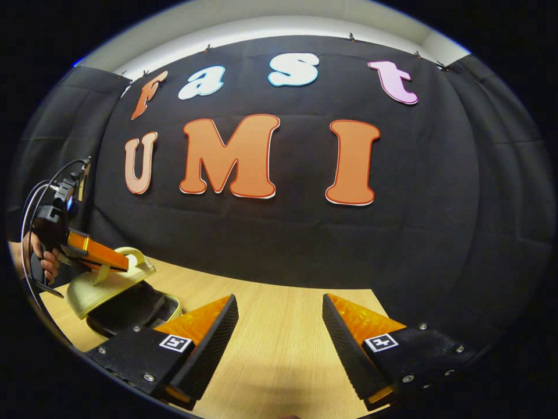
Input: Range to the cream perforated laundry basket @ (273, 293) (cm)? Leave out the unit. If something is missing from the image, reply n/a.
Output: n/a
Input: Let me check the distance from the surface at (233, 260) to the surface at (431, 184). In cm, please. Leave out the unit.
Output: 76.1
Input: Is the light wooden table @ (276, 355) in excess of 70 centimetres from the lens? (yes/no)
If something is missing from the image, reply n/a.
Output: no
